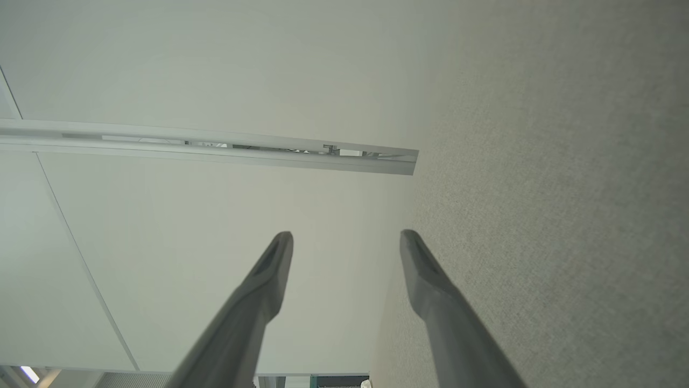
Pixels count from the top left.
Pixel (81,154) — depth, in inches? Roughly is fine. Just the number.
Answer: 26
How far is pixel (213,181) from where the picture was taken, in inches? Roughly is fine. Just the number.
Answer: 28
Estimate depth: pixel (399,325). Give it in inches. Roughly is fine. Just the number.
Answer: 15
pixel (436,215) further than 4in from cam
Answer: yep
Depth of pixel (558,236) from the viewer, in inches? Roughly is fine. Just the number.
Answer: 5
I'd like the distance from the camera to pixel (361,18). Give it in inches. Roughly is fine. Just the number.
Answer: 22
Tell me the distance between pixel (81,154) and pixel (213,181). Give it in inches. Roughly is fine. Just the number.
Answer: 13
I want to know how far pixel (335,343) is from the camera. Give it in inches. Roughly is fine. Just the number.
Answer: 41
